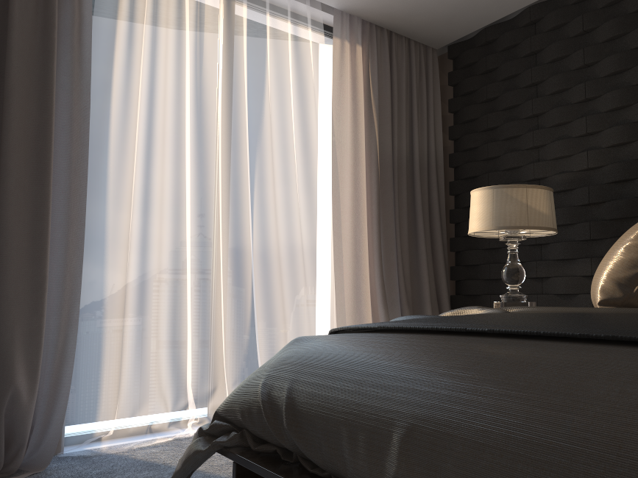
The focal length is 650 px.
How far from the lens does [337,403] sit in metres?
1.45

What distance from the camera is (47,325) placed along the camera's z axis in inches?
115

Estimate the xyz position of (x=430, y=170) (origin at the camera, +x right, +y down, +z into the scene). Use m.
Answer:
(0.78, -0.49, 4.52)

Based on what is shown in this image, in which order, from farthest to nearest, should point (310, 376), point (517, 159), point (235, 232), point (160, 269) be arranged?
point (517, 159) → point (235, 232) → point (160, 269) → point (310, 376)

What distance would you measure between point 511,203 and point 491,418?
219 cm

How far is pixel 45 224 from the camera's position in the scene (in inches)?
112

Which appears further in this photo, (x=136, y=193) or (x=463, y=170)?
(x=463, y=170)

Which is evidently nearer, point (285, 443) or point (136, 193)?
point (285, 443)

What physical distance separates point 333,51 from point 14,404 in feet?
8.57

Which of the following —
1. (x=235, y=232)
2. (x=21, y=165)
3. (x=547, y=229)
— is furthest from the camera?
(x=235, y=232)

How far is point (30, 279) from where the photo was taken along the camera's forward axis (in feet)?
9.18

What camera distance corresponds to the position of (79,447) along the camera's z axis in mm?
2991

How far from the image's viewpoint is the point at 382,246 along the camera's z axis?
417 centimetres

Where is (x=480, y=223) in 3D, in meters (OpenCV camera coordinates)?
(0.81, -0.08, 3.19)

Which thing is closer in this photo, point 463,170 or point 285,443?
point 285,443

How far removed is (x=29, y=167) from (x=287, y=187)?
138cm

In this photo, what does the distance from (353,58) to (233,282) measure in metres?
1.66

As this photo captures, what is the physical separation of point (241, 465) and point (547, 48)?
10.1 ft

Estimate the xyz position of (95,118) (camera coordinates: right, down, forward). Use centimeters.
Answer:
(-103, -56, 316)

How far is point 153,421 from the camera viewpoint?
3276 millimetres

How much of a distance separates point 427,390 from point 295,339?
0.81 m

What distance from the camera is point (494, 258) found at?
4.11 m

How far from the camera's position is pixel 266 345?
3.70m
